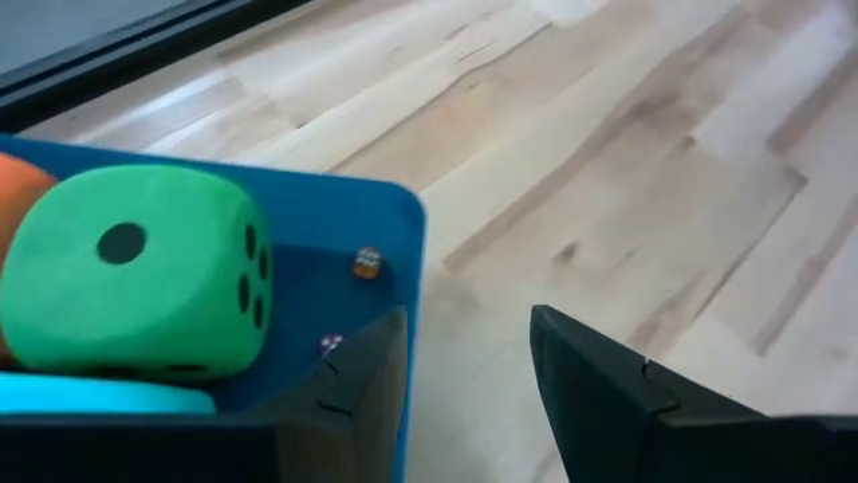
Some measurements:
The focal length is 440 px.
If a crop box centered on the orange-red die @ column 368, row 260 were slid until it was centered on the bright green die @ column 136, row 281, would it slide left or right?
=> Left.
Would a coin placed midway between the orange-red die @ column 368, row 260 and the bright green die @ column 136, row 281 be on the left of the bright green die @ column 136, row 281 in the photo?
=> No.
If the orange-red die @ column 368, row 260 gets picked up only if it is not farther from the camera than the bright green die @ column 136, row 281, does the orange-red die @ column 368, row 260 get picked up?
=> No.
